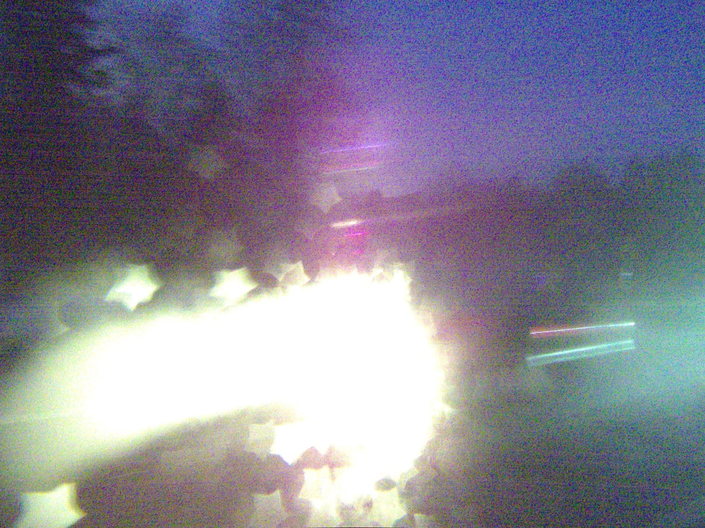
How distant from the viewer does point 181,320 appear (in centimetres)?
1110

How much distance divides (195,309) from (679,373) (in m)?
12.3

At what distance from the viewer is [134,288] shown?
13685 mm

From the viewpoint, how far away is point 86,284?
12916mm

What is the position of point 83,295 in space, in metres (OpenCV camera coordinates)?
(-7.64, 0.88, 12.48)

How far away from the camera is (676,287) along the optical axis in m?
21.4

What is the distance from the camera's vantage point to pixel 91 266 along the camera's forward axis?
13.1 meters

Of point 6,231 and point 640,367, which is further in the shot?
point 6,231

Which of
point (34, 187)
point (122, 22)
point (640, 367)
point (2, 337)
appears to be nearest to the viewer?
point (122, 22)

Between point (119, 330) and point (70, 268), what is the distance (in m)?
5.82

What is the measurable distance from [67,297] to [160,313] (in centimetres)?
241

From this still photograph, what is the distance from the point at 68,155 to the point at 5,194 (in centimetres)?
374

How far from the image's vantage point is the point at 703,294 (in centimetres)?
2082

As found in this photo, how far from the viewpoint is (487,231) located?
53625mm

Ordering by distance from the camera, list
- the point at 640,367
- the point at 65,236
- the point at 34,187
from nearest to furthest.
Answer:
the point at 640,367 < the point at 65,236 < the point at 34,187

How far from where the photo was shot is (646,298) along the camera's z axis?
18289 mm

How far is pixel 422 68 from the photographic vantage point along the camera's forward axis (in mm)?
1392

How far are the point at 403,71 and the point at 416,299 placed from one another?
151 inches

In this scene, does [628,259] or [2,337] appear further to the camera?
[628,259]

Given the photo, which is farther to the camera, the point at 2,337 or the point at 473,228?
the point at 473,228

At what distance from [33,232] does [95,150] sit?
4.09m

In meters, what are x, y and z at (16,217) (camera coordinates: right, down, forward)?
(-10.48, -1.40, 13.72)

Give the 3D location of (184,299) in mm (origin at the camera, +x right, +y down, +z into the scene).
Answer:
(-5454, 1119, 14189)
